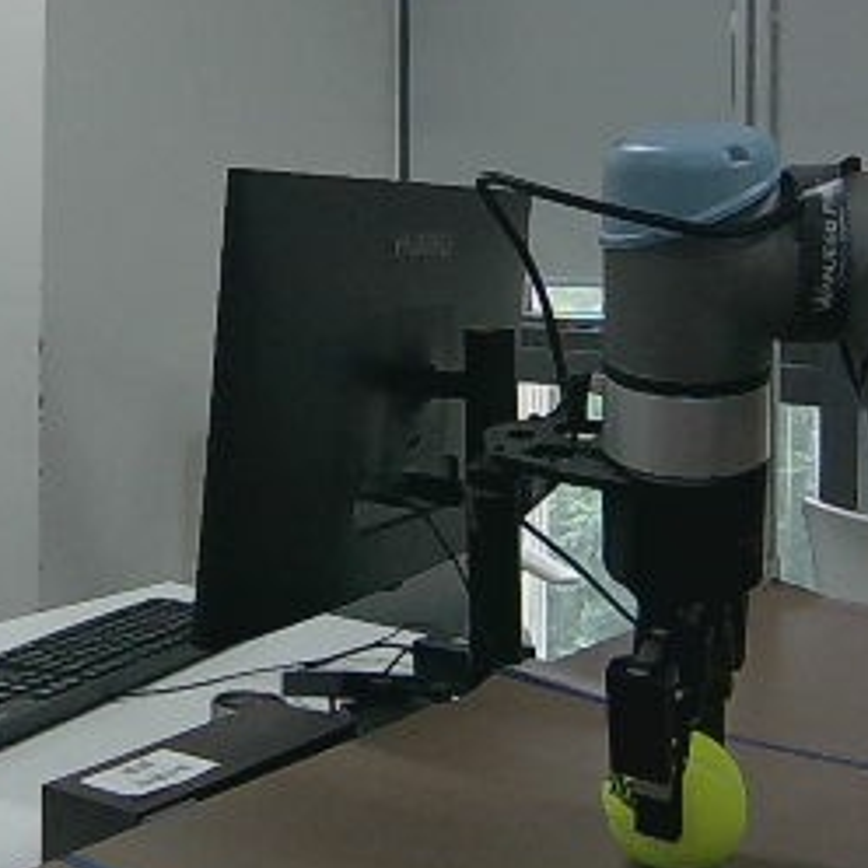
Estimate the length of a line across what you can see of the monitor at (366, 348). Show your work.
Actual size ≈ 31.7 cm
Edges: (347, 603), (379, 181)
Size in pixels = √((379 - 347)² + (603 - 181)²) = 423 px
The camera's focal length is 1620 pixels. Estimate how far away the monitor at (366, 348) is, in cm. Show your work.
Distance from the camera = focal length · actual size / size in pixels = 1620 · 31.7 / 423 = 121.4 cm
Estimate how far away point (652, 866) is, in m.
0.779
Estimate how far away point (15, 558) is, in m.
2.475
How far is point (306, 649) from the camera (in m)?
1.516
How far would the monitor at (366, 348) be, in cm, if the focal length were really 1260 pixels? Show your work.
Distance from the camera = focal length · actual size / size in pixels = 1260 · 31.7 / 423 = 94.4 cm
